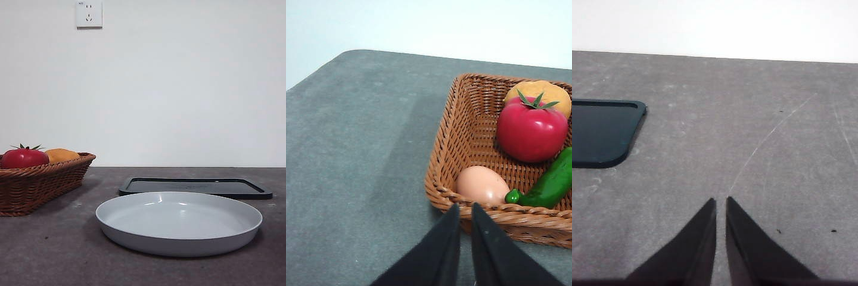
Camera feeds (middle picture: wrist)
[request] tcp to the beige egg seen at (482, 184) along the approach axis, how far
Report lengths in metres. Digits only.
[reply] 0.107
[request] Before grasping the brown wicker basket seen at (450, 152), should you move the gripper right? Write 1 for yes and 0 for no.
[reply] 0
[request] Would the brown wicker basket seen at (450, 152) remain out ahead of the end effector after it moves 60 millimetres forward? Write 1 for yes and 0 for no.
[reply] 1
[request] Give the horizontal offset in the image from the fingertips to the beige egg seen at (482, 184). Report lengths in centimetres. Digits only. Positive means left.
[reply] -1.4
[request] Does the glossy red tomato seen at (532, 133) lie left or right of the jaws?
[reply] right
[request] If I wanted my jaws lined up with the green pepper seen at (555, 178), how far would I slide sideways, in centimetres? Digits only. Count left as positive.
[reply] -8.9
